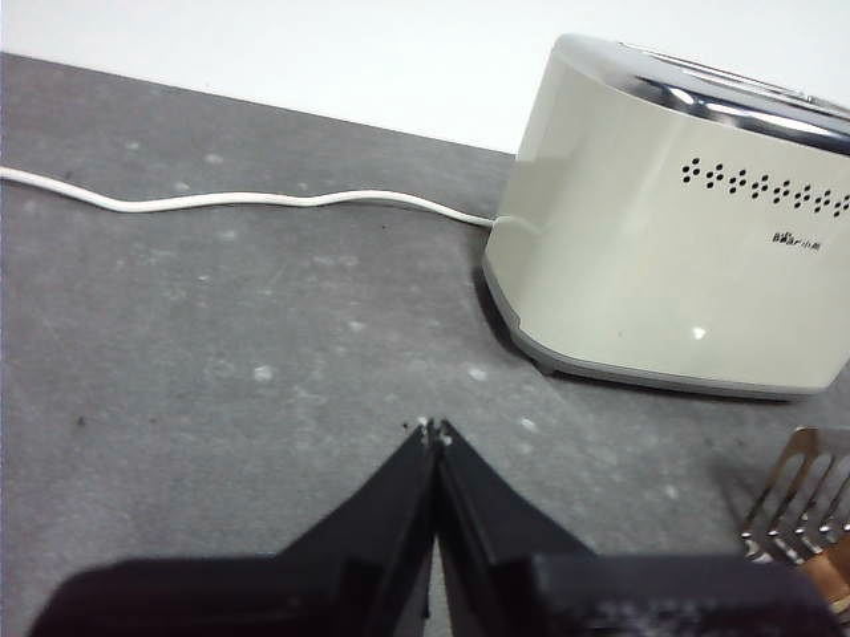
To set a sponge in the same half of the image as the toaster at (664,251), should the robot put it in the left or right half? Right
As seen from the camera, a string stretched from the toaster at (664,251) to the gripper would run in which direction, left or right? Left
